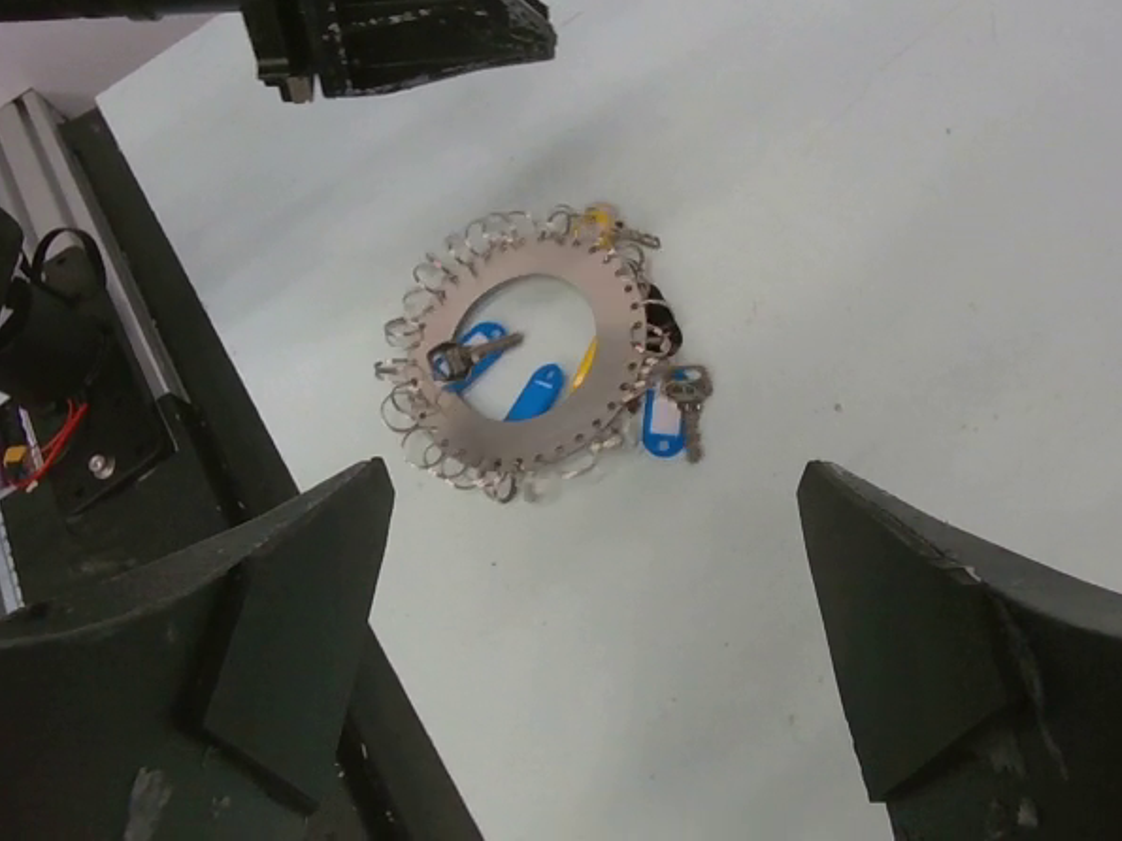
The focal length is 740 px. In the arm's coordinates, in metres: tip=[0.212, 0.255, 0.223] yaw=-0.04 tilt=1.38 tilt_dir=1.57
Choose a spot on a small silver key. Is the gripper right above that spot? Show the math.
Small silver key: pixel (687, 383)
Going straight down, the gripper lands at: (696, 643)
Offset right in the image ≈ 0.004 m
Offset up in the image ≈ 0.128 m
Image right, in the arm's axes = (cos(yaw), sin(yaw)) = (cos(-0.04), sin(-0.04)) = (0.999, -0.040)
Image up, in the arm's axes = (-sin(yaw), cos(yaw)) = (0.040, 0.999)
Move = offset right × image right + offset up × image up = 0.004 × (0.999, -0.040) + 0.128 × (0.040, 0.999) = (0.009, 0.128) m
Goal = tip + move = (0.212, 0.255) + (0.009, 0.128) = (0.221, 0.383) m
Length of the move = √(0.009² + 0.128²) = 0.128 m
Lined up (within 0.02 m)? 0.128 ≥ 0.02, so no
